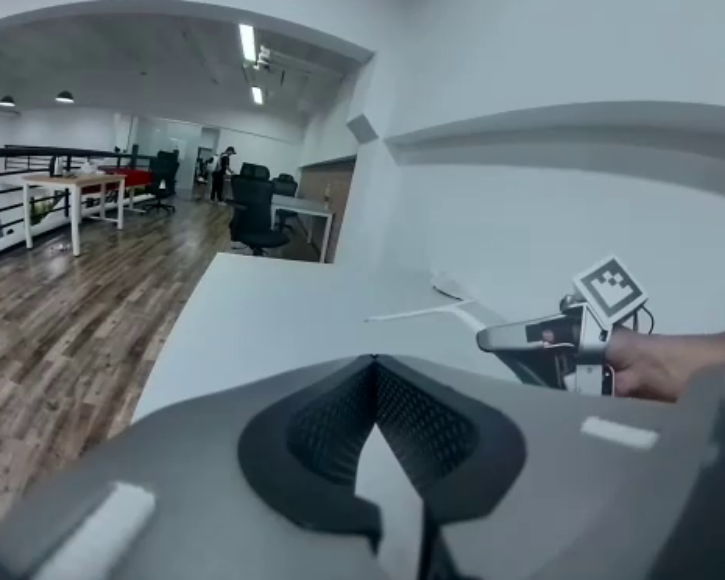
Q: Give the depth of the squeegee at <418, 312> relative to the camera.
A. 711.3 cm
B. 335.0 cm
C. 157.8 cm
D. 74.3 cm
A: D
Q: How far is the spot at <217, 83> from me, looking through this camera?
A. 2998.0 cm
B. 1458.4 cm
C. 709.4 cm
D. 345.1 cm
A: D
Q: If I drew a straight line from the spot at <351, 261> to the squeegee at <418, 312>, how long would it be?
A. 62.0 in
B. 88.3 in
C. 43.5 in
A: C
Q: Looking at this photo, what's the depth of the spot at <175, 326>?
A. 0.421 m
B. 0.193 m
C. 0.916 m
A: A
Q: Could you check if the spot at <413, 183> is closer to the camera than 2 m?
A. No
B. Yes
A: B
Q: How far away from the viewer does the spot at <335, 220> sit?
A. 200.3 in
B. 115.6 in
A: B
